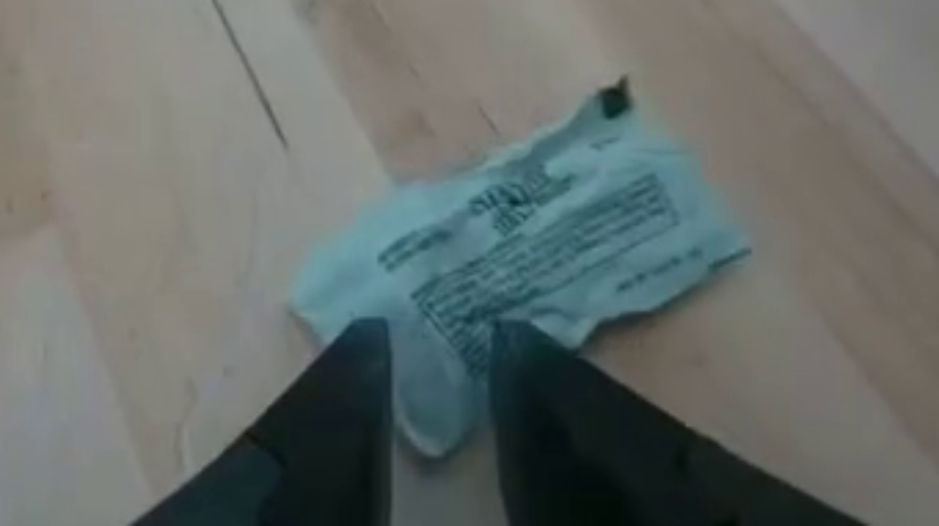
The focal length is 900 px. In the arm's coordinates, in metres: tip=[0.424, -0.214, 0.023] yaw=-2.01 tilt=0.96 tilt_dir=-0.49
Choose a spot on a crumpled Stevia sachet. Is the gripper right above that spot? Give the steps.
Crumpled Stevia sachet: at (524, 251)
Spot straight below the gripper: (441, 370)
Offset right in the picture ≈ 0.011 m
Offset up in the picture ≈ 0.016 m
Picture right, in the arm's axes = (cos(yaw), sin(yaw)) = (cos(-2.01), sin(-2.01)) = (-0.425, -0.905)
Picture up, in the arm's axes = (-sin(yaw), cos(yaw)) = (0.905, -0.425)
Move = offset right × picture right + offset up × picture up = 0.011 × (-0.425, -0.905) + 0.016 × (0.905, -0.425) = (0.010, -0.017) m
Target = tip + move = (0.424, -0.214) + (0.010, -0.017) = (0.434, -0.231) m
Length of the move = √(0.010² + (-0.017)²) = 0.01972 m
Lined up (within 0.02 m)? 0.01972 < 0.02, so yes
